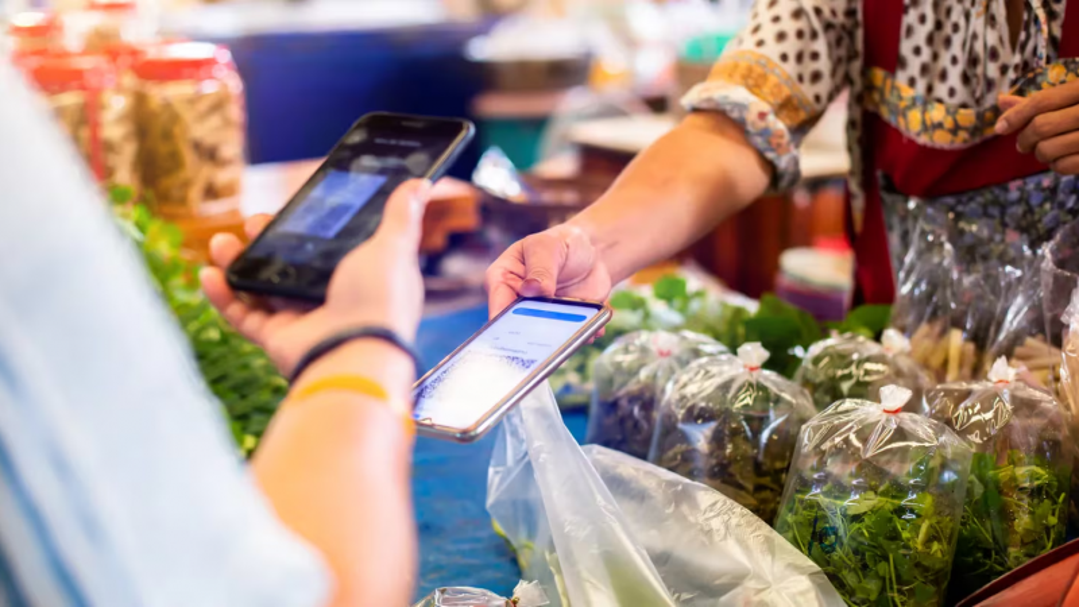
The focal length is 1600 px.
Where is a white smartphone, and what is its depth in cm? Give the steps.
Position in the image: (502, 366)
Edge pixels: (416, 428), (602, 304)
Size in the image = √((602 − 416)² + (428 − 304)²) = 224 px
Actual size ≈ 13.4 cm
Depth = focal length × actual size ÷ size in the image = 1600 × 13.4 ÷ 224 = 95.7 cm
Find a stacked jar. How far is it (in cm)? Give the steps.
Position in the image: (190, 128)
Edge pixels: (185, 42), (194, 215)
Size in the image = √((194 − 185)² + (215 − 42)²) = 173 px
Actual size ≈ 20.6 cm
Depth = focal length × actual size ÷ size in the image = 1600 × 20.6 ÷ 173 = 190.5 cm
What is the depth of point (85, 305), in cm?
66.9
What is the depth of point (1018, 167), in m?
1.223
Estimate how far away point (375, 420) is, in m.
0.765
